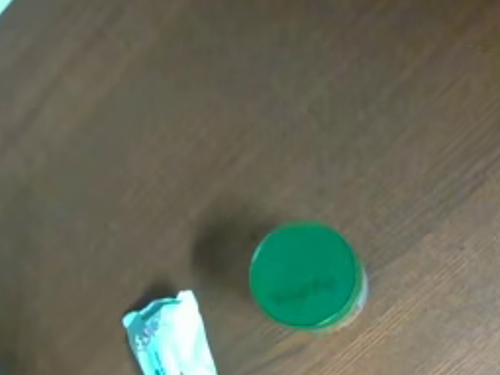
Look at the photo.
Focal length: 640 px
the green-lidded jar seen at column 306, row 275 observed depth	0.389 m
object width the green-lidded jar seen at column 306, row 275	0.070 m
